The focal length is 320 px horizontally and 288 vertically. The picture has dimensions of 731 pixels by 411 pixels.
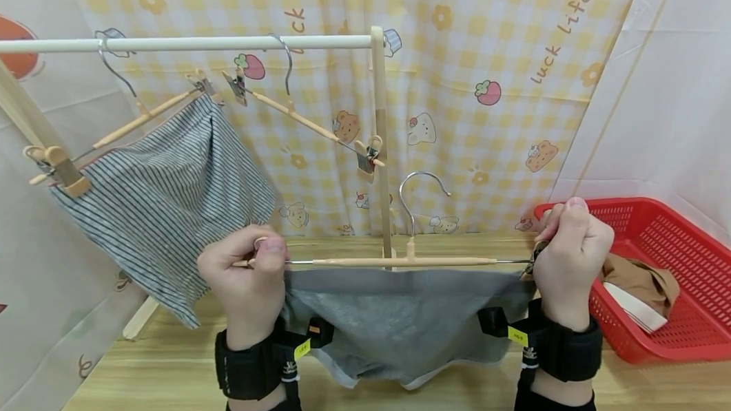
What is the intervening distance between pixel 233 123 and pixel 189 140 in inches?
5.37

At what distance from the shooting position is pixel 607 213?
64.2cm

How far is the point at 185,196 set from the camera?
1.493ft

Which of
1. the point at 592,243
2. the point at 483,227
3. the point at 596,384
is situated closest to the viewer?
the point at 592,243

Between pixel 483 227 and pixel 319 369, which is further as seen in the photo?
pixel 483 227

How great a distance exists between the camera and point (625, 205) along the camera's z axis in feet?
2.016

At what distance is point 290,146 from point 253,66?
0.485 feet

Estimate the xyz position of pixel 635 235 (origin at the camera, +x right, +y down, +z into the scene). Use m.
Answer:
(0.558, 0.069, 0.616)

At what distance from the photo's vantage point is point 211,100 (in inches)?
19.89

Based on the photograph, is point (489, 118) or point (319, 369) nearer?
point (319, 369)

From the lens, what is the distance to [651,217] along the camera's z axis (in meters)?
0.598

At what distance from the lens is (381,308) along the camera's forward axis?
1.039ft

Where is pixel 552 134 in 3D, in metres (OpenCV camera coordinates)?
(0.344, -0.145, 0.568)

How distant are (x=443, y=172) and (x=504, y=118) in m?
0.151

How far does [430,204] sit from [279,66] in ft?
1.293

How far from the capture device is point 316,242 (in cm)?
72.4

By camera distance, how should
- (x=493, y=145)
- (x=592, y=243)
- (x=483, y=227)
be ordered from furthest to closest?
(x=483, y=227)
(x=493, y=145)
(x=592, y=243)

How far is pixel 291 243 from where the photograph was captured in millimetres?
711

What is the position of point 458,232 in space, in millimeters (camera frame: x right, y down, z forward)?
(209, 67, 706)

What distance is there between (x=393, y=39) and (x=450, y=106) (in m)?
0.141

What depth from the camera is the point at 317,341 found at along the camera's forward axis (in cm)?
32.4

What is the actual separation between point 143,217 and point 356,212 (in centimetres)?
39.0
